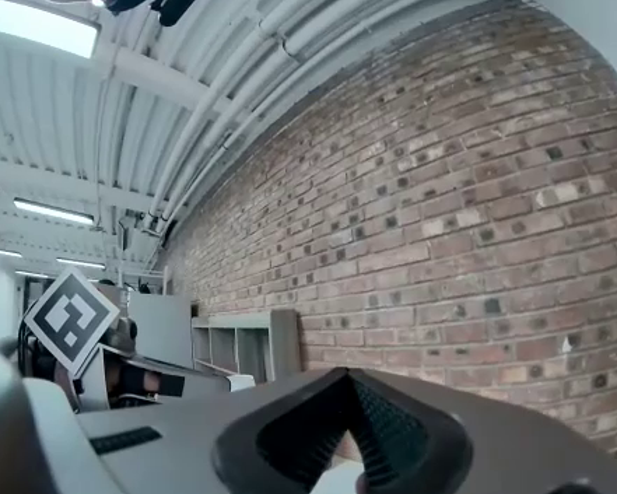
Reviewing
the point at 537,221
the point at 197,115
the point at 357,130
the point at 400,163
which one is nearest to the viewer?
the point at 537,221

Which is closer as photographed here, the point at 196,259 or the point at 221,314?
the point at 221,314

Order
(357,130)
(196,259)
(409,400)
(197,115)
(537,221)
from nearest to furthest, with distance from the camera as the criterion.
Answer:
(409,400) < (537,221) < (357,130) < (197,115) < (196,259)

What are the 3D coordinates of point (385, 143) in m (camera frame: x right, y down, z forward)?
(0.265, -0.380, 0.696)

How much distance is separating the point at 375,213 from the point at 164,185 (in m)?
1.973

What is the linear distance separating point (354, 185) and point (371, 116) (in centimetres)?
31.2

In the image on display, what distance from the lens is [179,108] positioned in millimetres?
1491

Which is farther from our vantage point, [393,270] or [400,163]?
[400,163]

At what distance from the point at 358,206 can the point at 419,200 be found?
0.215m

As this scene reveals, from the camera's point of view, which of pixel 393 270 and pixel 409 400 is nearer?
pixel 409 400

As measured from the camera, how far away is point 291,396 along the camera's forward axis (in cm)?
7.2

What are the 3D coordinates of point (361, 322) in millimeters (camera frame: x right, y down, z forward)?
(165, 240, 629)

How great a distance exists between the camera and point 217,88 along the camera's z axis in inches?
41.09

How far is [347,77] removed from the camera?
3.072 feet

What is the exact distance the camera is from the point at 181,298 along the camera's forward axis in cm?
159.2

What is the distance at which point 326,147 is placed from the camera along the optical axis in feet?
2.997

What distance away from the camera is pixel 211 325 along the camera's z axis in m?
1.064

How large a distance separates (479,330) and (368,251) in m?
0.398

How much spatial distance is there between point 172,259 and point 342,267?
2.815m

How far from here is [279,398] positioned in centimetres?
7.0

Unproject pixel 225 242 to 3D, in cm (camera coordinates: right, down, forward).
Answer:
(-57.6, -3.3, 147.1)

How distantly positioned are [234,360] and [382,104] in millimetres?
1449

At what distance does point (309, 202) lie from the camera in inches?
35.99
